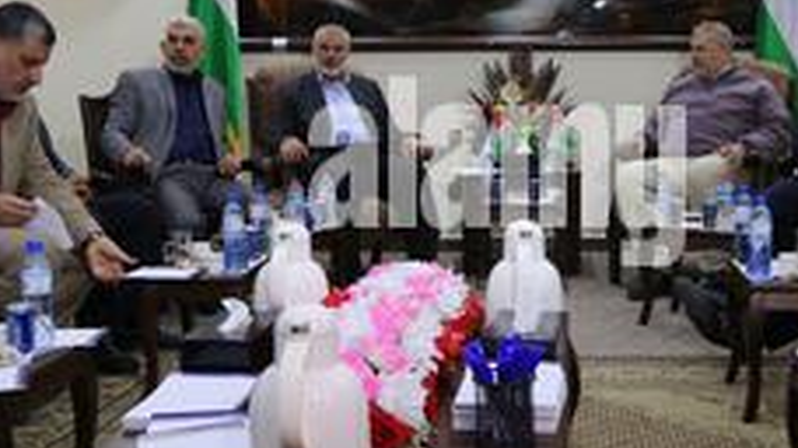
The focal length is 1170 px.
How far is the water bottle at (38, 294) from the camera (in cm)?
257.4
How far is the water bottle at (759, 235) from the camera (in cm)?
343.8
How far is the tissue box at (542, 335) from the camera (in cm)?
233.2
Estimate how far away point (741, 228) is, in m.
3.790
